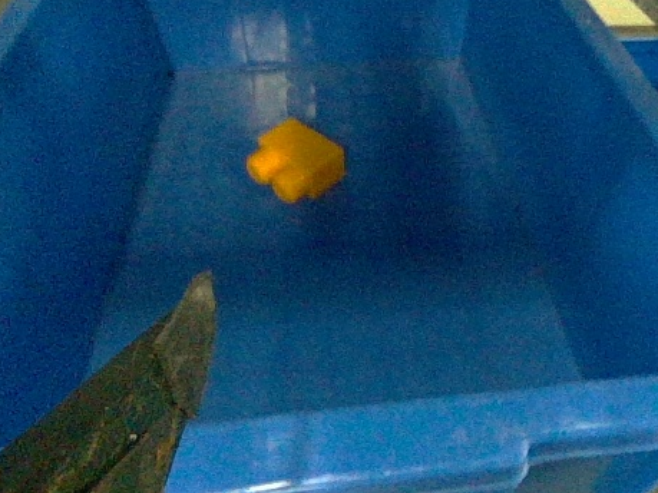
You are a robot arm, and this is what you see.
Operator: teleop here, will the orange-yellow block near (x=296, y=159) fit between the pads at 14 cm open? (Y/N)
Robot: Y.
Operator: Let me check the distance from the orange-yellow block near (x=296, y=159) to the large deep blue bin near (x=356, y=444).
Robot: 31.6 cm.
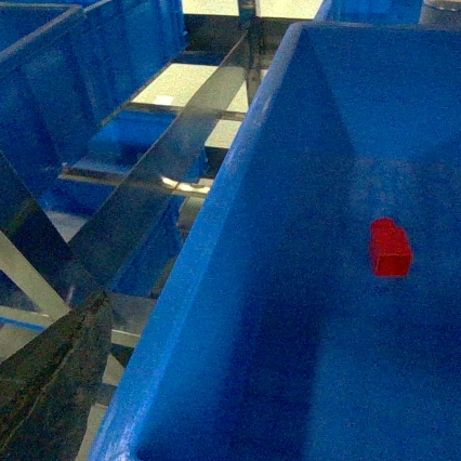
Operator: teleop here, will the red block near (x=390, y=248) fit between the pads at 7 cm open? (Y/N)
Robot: Y.
